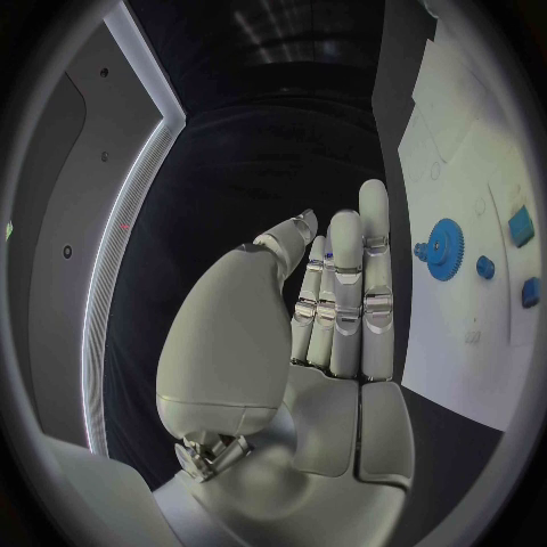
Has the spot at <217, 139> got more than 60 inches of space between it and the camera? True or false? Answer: False
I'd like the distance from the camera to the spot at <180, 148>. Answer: 41.9 inches
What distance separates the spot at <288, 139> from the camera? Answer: 31.7 inches
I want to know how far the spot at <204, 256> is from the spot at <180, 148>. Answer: 39.3 inches
